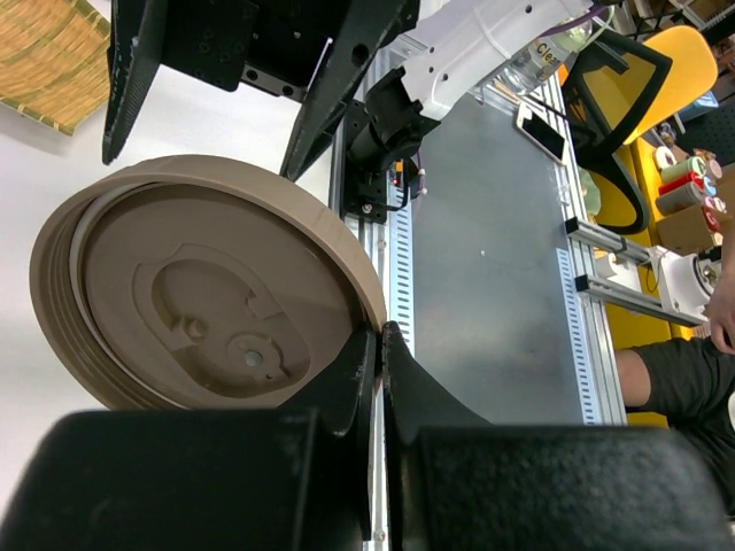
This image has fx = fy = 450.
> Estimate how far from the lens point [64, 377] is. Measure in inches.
14.9 in
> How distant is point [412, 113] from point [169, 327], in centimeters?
43.0 cm
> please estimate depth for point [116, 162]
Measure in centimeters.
46.0 cm
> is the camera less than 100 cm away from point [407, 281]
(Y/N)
Y
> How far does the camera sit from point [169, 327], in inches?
6.2 in
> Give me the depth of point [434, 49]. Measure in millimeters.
482 mm
